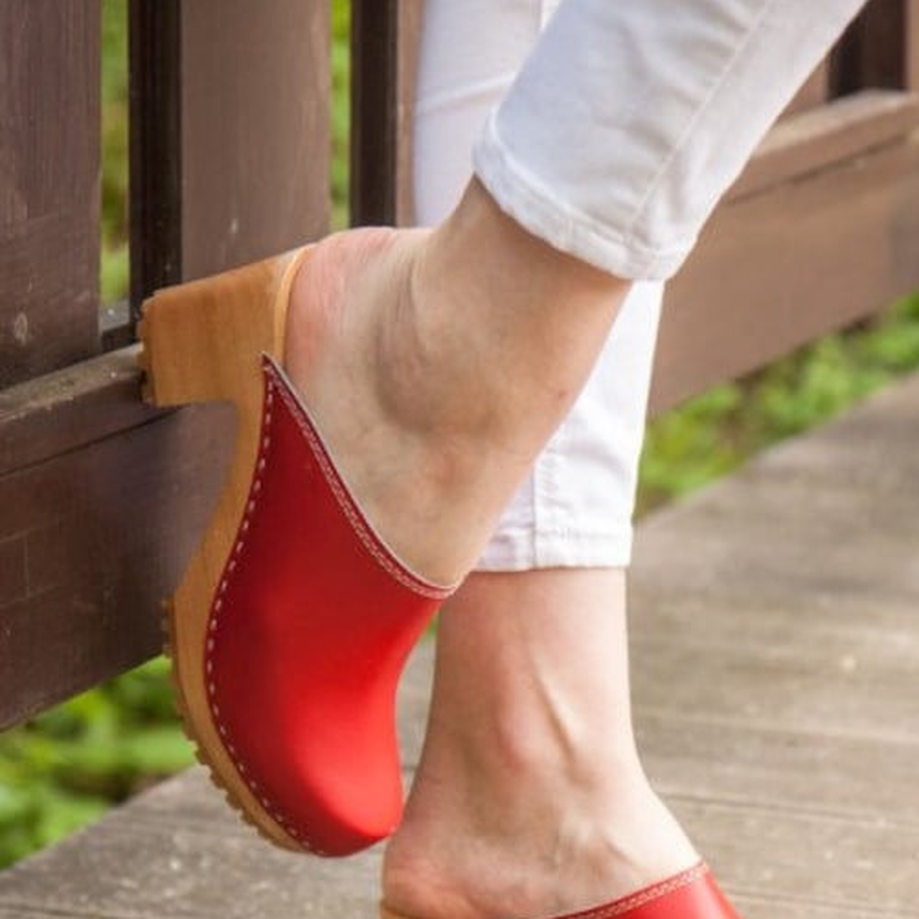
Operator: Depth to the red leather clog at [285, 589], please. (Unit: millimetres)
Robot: 1557 millimetres from the camera.
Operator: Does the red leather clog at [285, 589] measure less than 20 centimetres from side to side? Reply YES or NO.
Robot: YES
